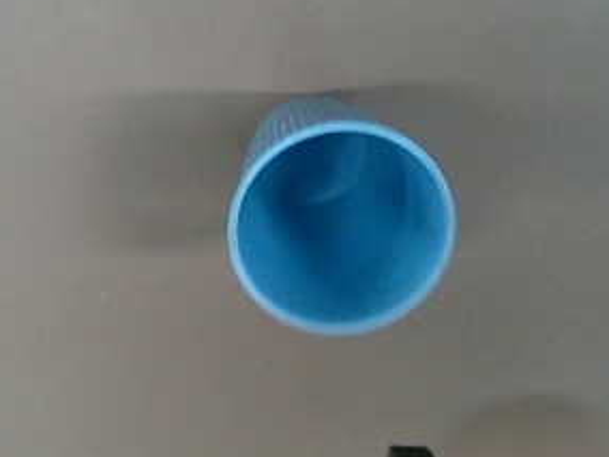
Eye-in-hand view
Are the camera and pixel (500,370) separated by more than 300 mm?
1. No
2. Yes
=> 2
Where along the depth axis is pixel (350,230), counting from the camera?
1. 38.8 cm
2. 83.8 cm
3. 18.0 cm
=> 1
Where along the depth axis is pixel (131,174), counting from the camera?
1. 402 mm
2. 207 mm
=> 1
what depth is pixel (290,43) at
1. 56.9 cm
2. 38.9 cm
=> 2
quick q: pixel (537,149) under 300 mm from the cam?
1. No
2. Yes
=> 1
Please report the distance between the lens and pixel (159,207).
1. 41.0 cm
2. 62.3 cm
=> 1
